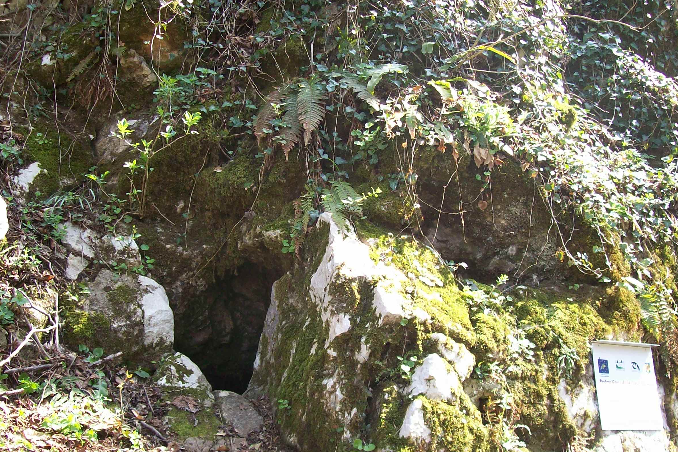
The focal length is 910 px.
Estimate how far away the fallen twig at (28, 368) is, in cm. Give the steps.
Endpoints: (4, 370), (59, 363)
Actual span ~ 30.3 cm
Apparent span = sqrt((59 - 4)**2 + (370 - 363)**2) = 55 px
Distance from the camera = focal length * actual span / apparent span = 910 * 30.3 / 55 = 501.3 cm
